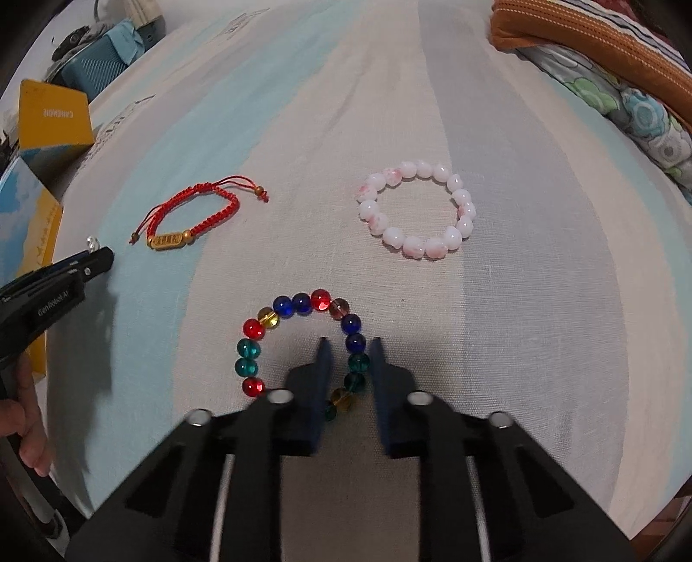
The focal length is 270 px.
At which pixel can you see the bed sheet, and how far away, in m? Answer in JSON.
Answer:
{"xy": [498, 303], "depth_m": 0.131}

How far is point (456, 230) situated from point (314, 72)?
28.5 centimetres

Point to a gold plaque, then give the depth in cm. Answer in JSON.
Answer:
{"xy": [168, 241], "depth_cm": 13.9}

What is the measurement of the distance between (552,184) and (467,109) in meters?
0.119

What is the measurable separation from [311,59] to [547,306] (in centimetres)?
40.9

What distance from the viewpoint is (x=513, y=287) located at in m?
0.134

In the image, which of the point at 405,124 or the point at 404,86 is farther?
the point at 404,86

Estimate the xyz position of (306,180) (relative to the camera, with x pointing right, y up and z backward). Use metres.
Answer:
(-0.030, 0.066, -0.164)

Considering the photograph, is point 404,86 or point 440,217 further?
point 404,86

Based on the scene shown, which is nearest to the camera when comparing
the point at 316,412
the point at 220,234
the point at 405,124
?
the point at 316,412

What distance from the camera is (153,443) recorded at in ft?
0.325

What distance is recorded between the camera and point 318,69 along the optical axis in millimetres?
262

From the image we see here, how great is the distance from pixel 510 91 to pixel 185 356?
46.9 cm

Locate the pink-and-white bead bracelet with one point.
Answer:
(418,210)

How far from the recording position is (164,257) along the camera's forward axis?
14.0 cm

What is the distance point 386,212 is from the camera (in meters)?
0.150

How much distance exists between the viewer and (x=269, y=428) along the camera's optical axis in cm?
6.2

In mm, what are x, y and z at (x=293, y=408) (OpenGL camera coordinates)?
(-18, -39, -74)

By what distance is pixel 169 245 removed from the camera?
5.45 inches

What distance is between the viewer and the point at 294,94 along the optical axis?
227mm
